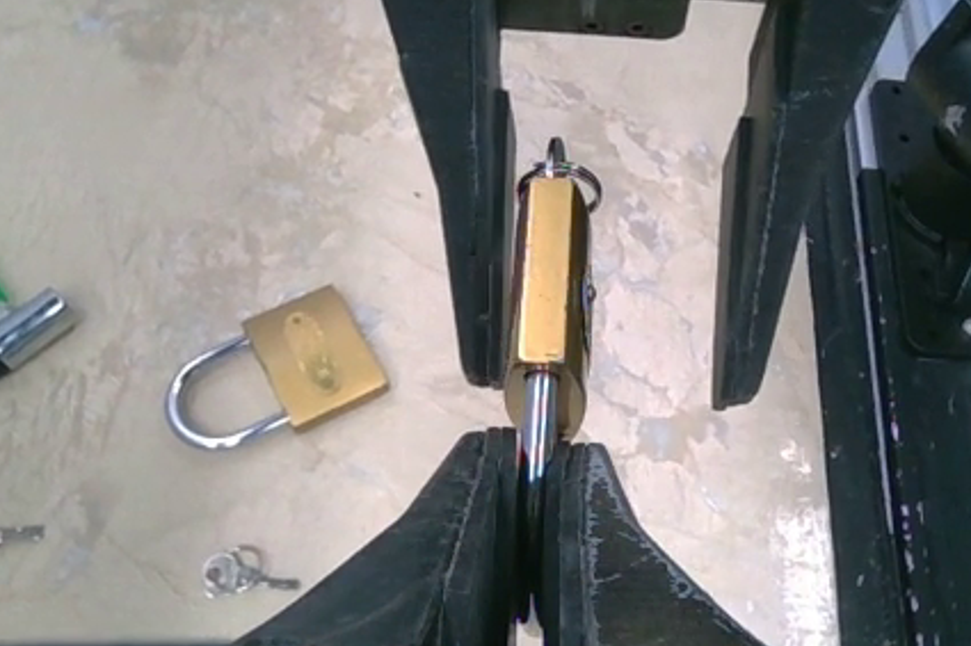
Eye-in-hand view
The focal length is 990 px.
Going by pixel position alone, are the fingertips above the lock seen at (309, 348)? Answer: no
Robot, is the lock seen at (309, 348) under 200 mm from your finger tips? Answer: no
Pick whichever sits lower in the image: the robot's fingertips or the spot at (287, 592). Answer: the spot at (287, 592)
